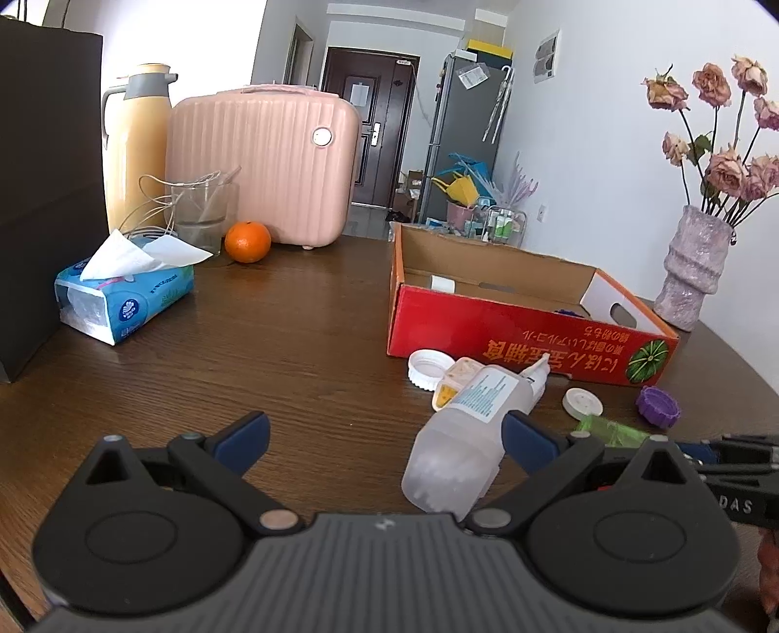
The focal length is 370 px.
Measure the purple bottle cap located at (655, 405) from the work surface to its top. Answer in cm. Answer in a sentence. It's 2.2 centimeters tall.
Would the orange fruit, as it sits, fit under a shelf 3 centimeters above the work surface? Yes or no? no
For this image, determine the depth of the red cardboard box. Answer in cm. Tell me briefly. Roughly 29.7 centimeters.
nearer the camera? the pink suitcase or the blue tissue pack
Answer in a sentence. The blue tissue pack is closest.
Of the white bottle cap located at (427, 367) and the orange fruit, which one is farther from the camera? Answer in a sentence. The orange fruit is the more distant one.
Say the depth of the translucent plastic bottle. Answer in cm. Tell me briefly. 16.3 centimeters from the camera.
